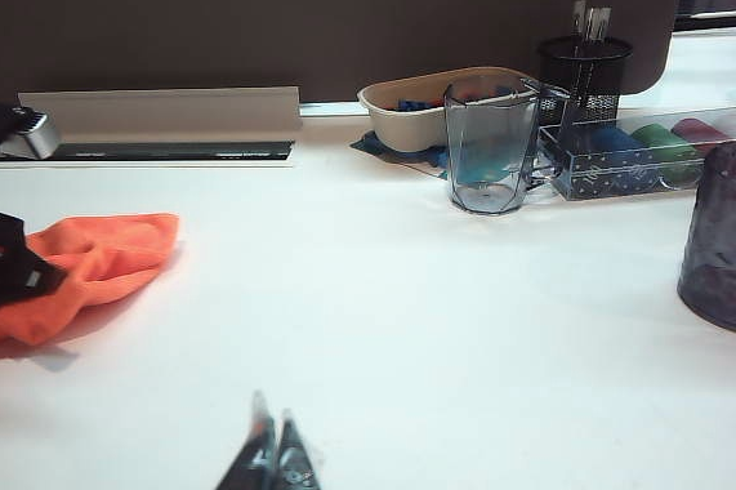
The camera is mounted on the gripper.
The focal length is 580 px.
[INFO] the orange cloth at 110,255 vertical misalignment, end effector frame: Down 17.8 cm.
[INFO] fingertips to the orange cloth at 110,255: 36.6 cm.
